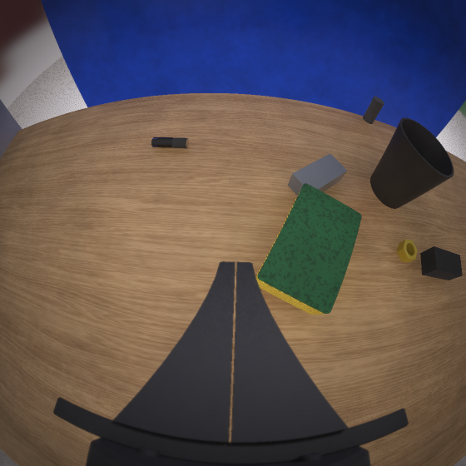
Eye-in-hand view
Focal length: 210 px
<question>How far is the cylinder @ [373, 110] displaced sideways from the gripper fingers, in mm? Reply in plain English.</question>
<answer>245 millimetres to the right to line up with the cylinder @ [373, 110].</answer>
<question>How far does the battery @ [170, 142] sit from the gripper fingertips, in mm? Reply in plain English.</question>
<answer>Around 222 millimetres, I'd say.</answer>
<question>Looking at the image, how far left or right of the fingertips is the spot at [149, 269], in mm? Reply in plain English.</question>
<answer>89 millimetres to the left, more or less.</answer>
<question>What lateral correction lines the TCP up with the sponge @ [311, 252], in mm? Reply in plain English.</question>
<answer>It's 64 millimetres to the right.</answer>
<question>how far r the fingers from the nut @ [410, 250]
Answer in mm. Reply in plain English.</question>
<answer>Something like 256 millimetres.</answer>
